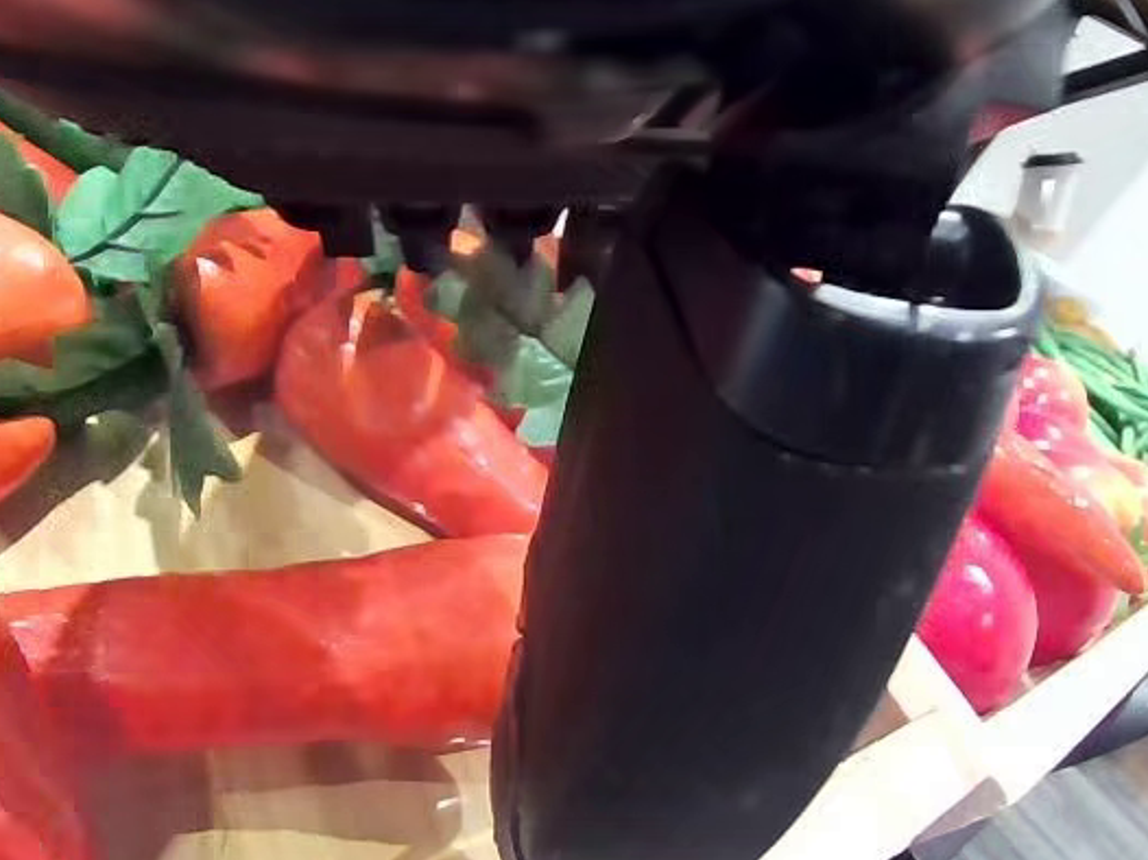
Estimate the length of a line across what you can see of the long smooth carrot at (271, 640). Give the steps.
True size ≈ 2.8 cm
Edge pixels: (263, 570), (285, 743)
Size in the image = √((285 - 263)² + (743 - 570)²) = 174 px
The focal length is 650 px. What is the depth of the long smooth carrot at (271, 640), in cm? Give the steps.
Depth = focal length × true size / size in the image = 650 × 2.8 / 174 = 10.5 cm
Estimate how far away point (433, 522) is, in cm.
15.9
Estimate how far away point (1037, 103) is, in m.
0.050
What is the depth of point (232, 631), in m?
0.106
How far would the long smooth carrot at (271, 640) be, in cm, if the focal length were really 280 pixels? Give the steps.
Depth = focal length × true size / size in the image = 280 × 2.8 / 174 = 4.5 cm
